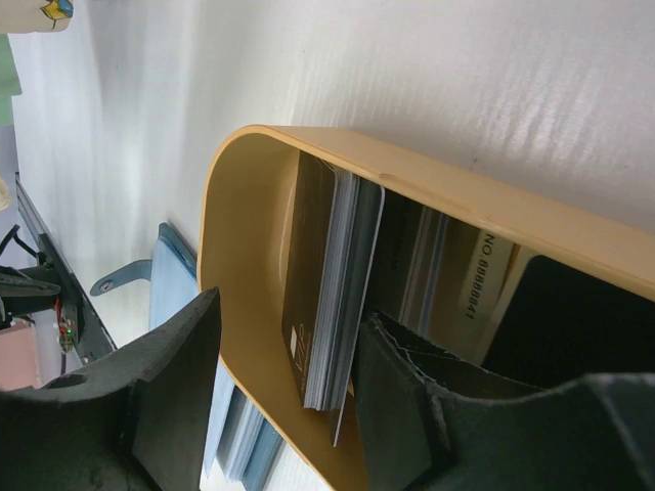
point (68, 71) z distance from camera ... 41.6 cm
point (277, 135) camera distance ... 13.0 cm
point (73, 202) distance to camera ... 48.0 cm
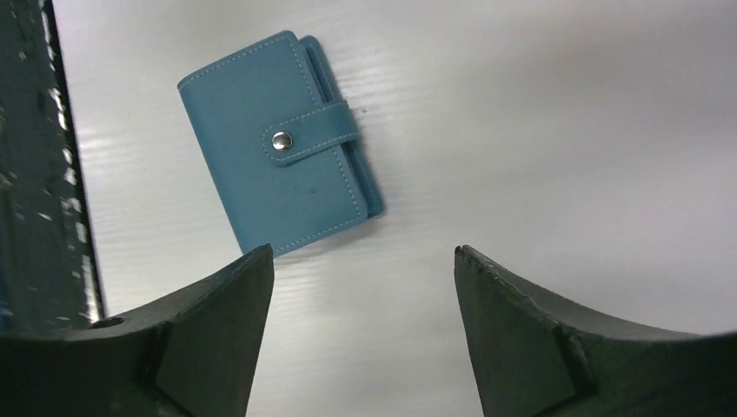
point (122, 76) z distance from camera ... 21.7 cm
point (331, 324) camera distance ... 20.8 cm
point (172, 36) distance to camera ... 21.3 cm
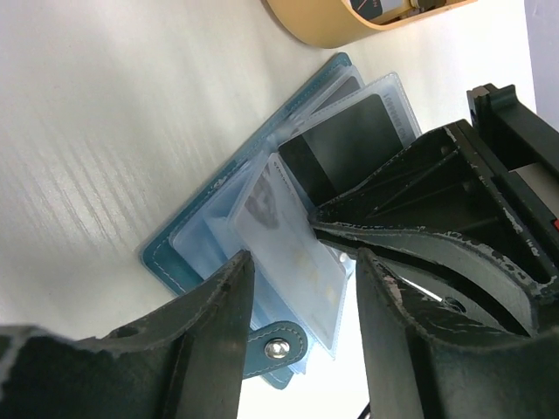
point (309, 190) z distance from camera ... 19.0 cm
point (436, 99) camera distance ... 29.4 cm
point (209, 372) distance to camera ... 8.2 cm
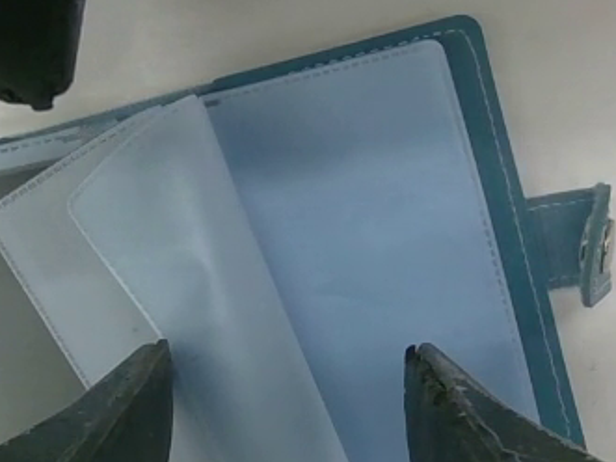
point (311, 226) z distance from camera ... 17.2 cm
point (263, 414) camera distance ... 14.6 cm
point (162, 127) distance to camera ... 15.0 cm
